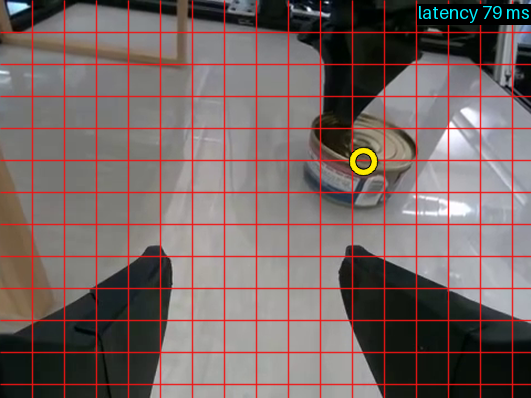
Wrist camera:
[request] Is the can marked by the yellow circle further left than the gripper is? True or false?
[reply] False.
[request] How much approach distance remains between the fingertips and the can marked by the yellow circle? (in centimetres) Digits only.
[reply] 15.7
